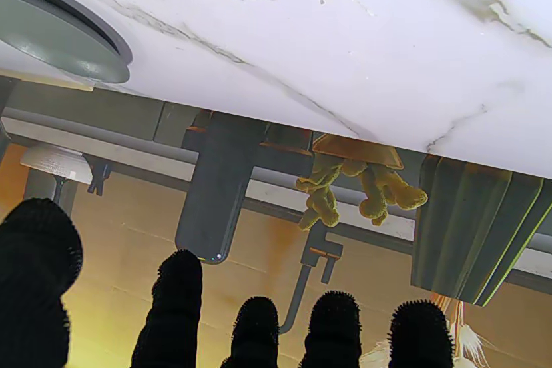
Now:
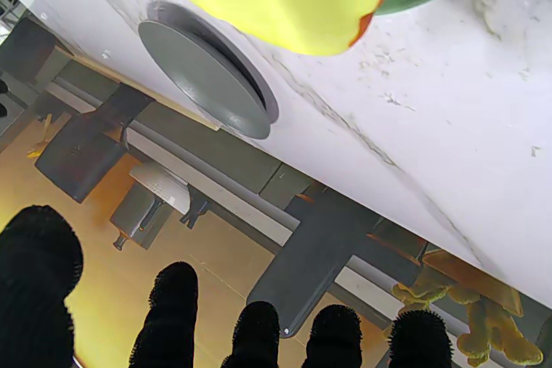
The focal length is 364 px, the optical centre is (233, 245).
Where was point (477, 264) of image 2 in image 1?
[352, 134]
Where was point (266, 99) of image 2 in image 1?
[113, 39]
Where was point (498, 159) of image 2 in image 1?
[307, 20]
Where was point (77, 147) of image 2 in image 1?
out of view
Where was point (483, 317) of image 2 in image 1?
[373, 180]
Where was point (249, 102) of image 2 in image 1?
[98, 47]
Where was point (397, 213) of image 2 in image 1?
[275, 112]
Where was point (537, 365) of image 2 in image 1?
[424, 204]
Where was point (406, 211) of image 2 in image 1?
[279, 106]
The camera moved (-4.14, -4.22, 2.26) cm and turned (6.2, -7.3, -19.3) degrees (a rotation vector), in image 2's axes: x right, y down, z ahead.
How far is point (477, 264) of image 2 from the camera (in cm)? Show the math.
Match in image 1: (352, 134)
Lens distortion: small
Corrected for the turn = (352, 134) rotated by (-6.2, 7.3, 19.3) degrees = (427, 225)
Parallax in x = 427 - 477 = -50 px
Pixels from centre = 427 - 233 = 194 px
Depth = (focal length * move right - pixels from centre * move ahead) / parallax = (364 * (-4.14) - 194 * 2.26) / (-50) = (-1506.96 - 438.44) / (-50) = -1945.4 / (-50) = 38.9 cm
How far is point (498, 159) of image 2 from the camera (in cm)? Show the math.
Match in image 1: (307, 20)
Lens distortion: small
Corrected for the turn = (307, 20) rotated by (-6.2, 7.3, 19.3) degrees = (415, 105)
Parallax in x = 415 - 498 = -83 px
Pixels from centre = 415 - 233 = 182 px
Depth = (focal length * move right - pixels from centre * move ahead) / parallax = (364 * (-4.14) - 182 * 2.26) / (-83) = (-1506.96 - 411.32) / (-83) = -1918.28 / (-83) = 23.1 cm
